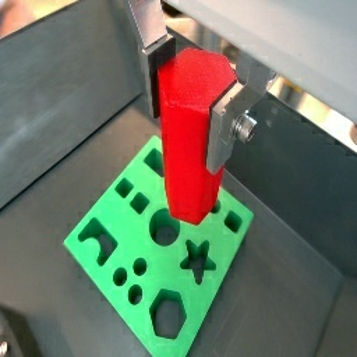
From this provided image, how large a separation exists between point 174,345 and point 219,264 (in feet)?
0.352

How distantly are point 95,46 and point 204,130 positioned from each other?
48.3cm

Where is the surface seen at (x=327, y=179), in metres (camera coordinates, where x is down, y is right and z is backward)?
(0.001, 0.236, -0.334)

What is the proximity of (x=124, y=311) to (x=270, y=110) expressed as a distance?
1.070ft

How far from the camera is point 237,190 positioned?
1.487 ft

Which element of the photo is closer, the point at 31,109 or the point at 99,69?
the point at 31,109

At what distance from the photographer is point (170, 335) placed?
0.331m

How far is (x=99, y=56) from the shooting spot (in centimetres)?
51.2

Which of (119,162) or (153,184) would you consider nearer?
(153,184)

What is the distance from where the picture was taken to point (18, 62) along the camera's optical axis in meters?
0.422

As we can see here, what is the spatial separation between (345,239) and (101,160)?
0.469 meters

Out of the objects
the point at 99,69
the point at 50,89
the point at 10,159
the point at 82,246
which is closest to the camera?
the point at 82,246

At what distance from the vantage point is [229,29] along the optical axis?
0.076 meters

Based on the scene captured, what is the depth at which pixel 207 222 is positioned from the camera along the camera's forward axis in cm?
36.5

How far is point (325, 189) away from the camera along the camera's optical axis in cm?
34.1

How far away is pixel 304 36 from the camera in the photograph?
62mm

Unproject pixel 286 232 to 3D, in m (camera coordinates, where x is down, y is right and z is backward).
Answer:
(0.077, 0.214, -0.413)
